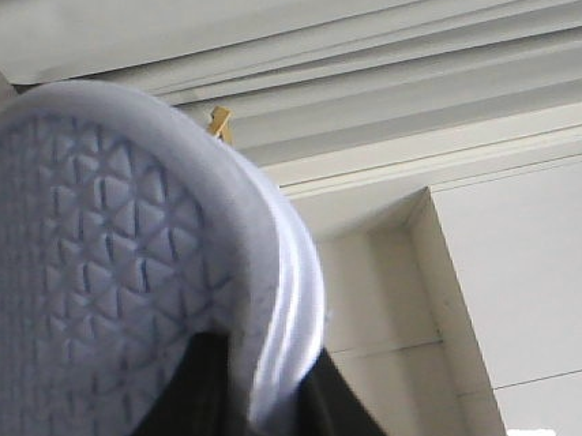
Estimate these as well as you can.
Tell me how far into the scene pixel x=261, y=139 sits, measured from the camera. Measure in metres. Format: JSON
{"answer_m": 1.24}

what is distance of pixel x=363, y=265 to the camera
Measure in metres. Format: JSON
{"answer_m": 1.94}

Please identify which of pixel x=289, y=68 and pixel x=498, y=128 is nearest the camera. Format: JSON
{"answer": "pixel x=289, y=68"}

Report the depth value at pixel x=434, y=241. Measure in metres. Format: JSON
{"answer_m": 1.65}

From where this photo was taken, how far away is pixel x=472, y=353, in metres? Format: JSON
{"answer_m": 1.56}

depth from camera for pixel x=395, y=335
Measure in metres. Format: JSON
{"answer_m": 1.89}

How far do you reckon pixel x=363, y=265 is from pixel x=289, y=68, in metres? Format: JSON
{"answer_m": 0.99}

